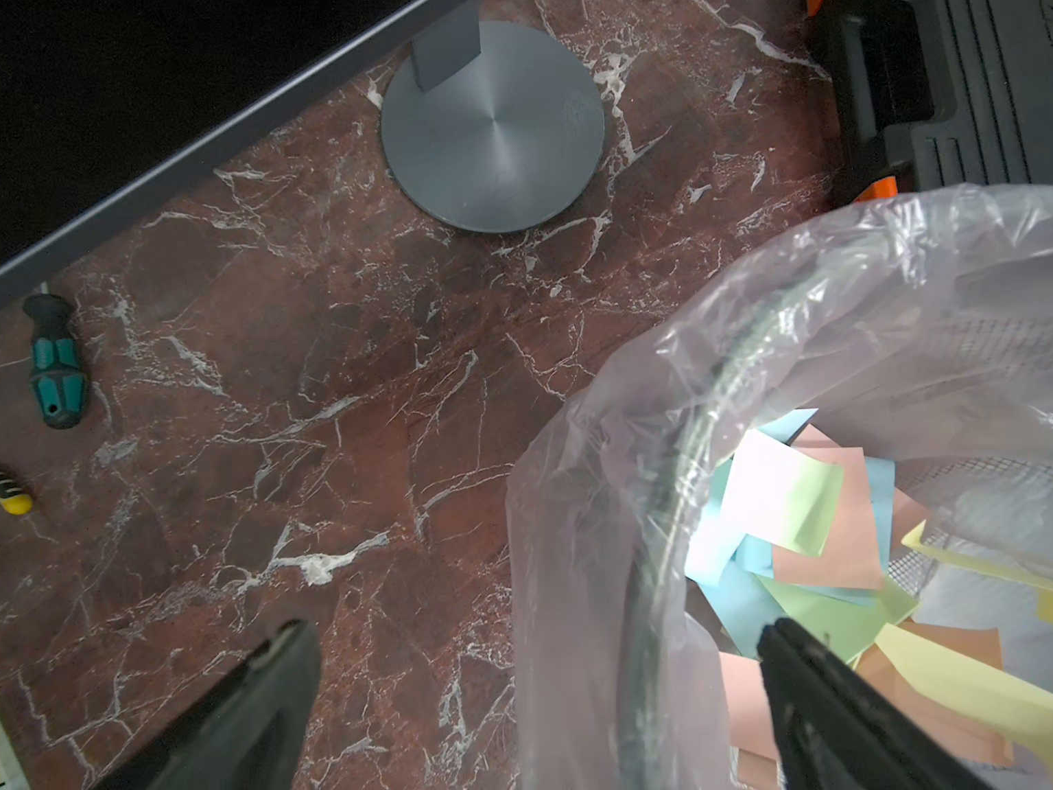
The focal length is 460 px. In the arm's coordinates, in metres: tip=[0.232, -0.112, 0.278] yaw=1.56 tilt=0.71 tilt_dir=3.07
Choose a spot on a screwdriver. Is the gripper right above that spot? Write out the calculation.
Screwdriver: at (61, 382)
Spot straight below the gripper: (520, 534)
Error right in the picture ~ -0.341 m
Error up in the picture ~ 0.104 m
Picture right, in the arm's axes = (cos(yaw), sin(yaw)) = (cos(1.56), sin(1.56)) = (0.011, 1.000)
Picture up, in the arm's axes = (-sin(yaw), cos(yaw)) = (-1.000, 0.011)
Move = error right * picture right + error up * picture up = -0.341 * (0.011, 1.000) + 0.104 * (-1.000, 0.011) = (-0.108, -0.340) m
Target = tip + move = (0.232, -0.112) + (-0.108, -0.340) = (0.124, -0.452) m
Length of the move = sqrt((-0.108)**2 + (-0.340)**2) = 0.357 m
Lined up (within 0.02 m)? 0.357 >= 0.02, so no
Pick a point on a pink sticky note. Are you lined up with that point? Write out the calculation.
Pink sticky note: at (742, 677)
Spot straight below the gripper: (520, 534)
Error right in the picture ~ 0.115 m
Error up in the picture ~ -0.059 m
Picture right, in the arm's axes = (cos(yaw), sin(yaw)) = (cos(1.56), sin(1.56)) = (0.011, 1.000)
Picture up, in the arm's axes = (-sin(yaw), cos(yaw)) = (-1.000, 0.011)
Move = error right * picture right + error up * picture up = 0.115 * (0.011, 1.000) + (-0.059) * (-1.000, 0.011) = (0.060, 0.114) m
Target = tip + move = (0.232, -0.112) + (0.060, 0.114) = (0.292, 0.002) m
Length of the move = sqrt(0.060**2 + 0.114**2) = 0.129 m
Lined up (within 0.02 m)? 0.129 >= 0.02, so no
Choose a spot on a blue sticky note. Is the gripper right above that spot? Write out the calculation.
Blue sticky note: at (742, 602)
Spot straight below the gripper: (520, 534)
Error right in the picture ~ 0.128 m
Error up in the picture ~ -0.030 m
Picture right, in the arm's axes = (cos(yaw), sin(yaw)) = (cos(1.56), sin(1.56)) = (0.011, 1.000)
Picture up, in the arm's axes = (-sin(yaw), cos(yaw)) = (-1.000, 0.011)
Move = error right * picture right + error up * picture up = 0.128 * (0.011, 1.000) + (-0.030) * (-1.000, 0.011) = (0.031, 0.128) m
Target = tip + move = (0.232, -0.112) + (0.031, 0.128) = (0.263, 0.016) m
Length of the move = sqrt(0.031**2 + 0.128**2) = 0.132 m
Lined up (within 0.02 m)? 0.132 >= 0.02, so no
